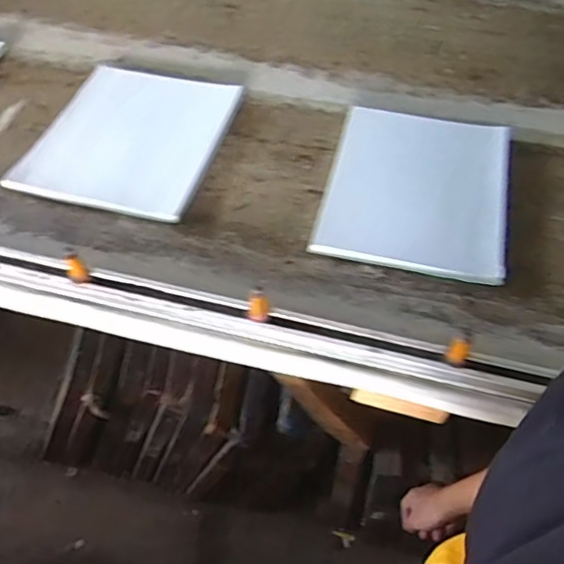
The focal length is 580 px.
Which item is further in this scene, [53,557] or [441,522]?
[53,557]

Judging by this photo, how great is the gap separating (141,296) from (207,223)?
0.146 m

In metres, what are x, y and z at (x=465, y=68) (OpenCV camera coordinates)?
(0.289, -0.336, 0.911)

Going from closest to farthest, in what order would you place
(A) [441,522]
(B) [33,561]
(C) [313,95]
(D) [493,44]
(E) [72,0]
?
(A) [441,522] < (C) [313,95] < (D) [493,44] < (E) [72,0] < (B) [33,561]

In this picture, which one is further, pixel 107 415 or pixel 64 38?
pixel 107 415

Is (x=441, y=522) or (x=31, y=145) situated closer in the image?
(x=441, y=522)

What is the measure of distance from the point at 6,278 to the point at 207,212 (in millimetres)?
233

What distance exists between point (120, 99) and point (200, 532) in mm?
940

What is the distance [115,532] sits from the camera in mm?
1315

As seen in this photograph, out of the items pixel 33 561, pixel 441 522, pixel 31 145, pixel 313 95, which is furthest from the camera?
pixel 33 561

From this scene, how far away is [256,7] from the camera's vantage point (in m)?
1.000

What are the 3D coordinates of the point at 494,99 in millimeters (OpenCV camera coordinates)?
(319, -274, 869)

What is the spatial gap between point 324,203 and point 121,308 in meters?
0.280

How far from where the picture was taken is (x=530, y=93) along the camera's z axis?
884 millimetres

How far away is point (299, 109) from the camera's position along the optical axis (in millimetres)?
831

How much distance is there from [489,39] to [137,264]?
2.384ft

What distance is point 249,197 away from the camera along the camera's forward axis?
718mm

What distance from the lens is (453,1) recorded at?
1065mm

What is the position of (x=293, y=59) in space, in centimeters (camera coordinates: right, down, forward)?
(1.8, -34.6, 90.1)

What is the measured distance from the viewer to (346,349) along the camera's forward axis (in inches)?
21.96

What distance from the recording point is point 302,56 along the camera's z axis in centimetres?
90.3

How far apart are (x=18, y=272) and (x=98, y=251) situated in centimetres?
8.8

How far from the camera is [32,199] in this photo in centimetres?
70.6
